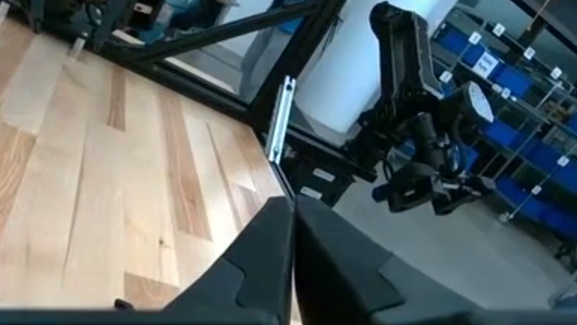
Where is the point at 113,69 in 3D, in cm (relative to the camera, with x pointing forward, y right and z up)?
(68.2, -25.6, 13.5)

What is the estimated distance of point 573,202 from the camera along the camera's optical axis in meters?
4.517

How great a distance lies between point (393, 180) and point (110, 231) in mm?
624

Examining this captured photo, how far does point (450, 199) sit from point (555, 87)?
404.6 centimetres

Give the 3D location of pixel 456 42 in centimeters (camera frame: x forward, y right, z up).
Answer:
(421.9, 143.1, 103.2)

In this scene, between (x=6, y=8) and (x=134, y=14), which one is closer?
(x=134, y=14)

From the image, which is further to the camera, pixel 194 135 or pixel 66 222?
pixel 194 135

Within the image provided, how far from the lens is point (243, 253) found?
75mm

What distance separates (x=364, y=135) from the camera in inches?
36.58

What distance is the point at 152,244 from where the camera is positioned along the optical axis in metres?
0.402

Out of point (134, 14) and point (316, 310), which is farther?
point (134, 14)

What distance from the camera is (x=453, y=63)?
4.277 meters

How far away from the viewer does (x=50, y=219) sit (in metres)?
0.352

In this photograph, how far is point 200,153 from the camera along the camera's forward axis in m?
0.615

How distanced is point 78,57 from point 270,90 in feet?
1.015

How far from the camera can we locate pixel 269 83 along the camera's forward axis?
811 millimetres

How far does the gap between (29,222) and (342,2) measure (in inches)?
22.96

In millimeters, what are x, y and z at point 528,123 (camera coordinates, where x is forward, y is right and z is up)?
(4434, 2110, 351)

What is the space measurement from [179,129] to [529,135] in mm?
4457

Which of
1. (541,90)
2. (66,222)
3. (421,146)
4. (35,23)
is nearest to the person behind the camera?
(66,222)

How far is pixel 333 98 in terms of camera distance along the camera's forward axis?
134.49 inches

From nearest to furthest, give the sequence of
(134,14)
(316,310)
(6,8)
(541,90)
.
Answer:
(316,310) → (134,14) → (6,8) → (541,90)

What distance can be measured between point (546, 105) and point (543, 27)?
67.6 cm
